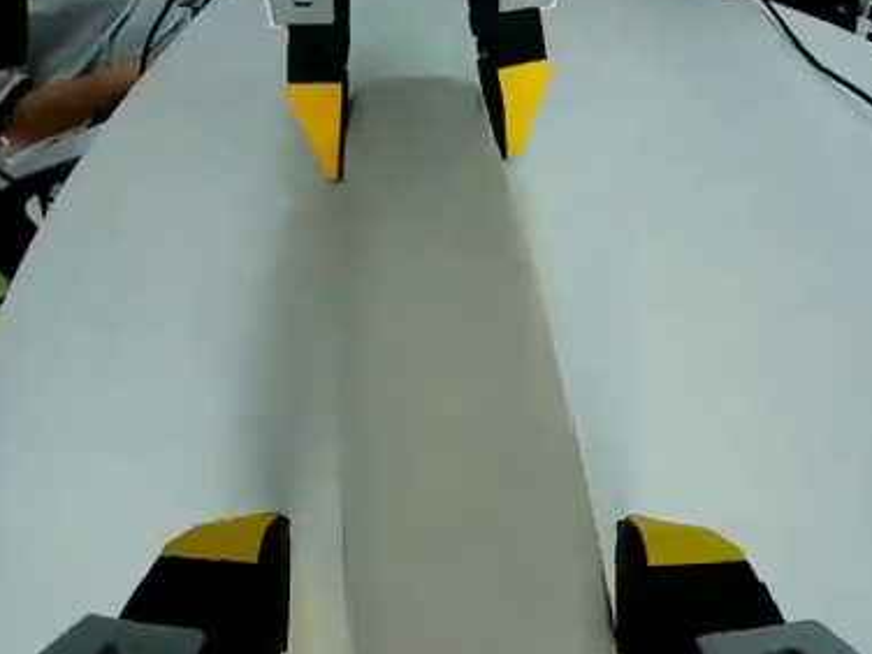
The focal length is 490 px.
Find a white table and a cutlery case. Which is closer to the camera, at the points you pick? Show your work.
White table: pixel (810, 400), depth ≈ 14.3 cm
Cutlery case: pixel (439, 444), depth ≈ 10.4 cm
Depths: 10.4 < 14.3
Closer to the camera: cutlery case
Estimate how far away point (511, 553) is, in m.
0.091
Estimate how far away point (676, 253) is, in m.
0.180
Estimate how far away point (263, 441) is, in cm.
13.3
